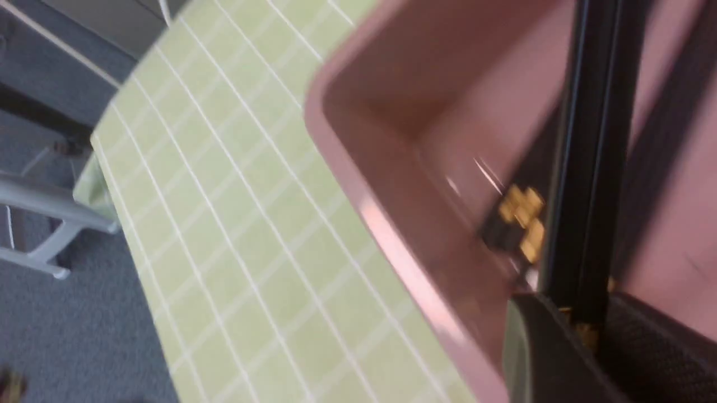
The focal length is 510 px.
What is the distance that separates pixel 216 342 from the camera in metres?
0.380

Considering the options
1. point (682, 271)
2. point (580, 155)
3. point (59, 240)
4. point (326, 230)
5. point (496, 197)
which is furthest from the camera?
point (59, 240)

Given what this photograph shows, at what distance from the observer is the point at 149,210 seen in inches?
18.03

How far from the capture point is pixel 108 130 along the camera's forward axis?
0.519 m

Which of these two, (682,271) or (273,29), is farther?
(273,29)

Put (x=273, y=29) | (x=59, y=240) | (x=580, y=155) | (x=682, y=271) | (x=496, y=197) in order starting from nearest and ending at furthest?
(x=580, y=155), (x=682, y=271), (x=496, y=197), (x=273, y=29), (x=59, y=240)

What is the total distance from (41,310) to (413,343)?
6.131 ft

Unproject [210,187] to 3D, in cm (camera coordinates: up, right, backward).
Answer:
(1.5, -12.4, -42.7)

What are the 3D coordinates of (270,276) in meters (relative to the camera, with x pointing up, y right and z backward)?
(-0.052, -0.064, -0.372)

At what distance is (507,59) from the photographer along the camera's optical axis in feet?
1.068

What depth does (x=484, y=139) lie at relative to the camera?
32.0 cm

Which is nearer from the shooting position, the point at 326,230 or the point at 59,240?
the point at 326,230

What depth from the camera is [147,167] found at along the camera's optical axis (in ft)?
1.556

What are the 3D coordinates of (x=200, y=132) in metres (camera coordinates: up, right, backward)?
(0.065, -0.140, -0.451)

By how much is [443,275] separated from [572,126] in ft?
0.458

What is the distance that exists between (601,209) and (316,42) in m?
0.352

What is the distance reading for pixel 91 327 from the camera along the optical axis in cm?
161.5

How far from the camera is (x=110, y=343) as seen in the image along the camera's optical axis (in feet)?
5.096

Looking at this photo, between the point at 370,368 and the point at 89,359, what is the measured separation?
156.5 centimetres

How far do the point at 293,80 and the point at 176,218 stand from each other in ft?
0.512

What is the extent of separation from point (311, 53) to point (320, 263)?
0.175m

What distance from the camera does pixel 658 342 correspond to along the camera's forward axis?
95 mm

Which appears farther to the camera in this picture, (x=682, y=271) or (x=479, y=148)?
(x=479, y=148)
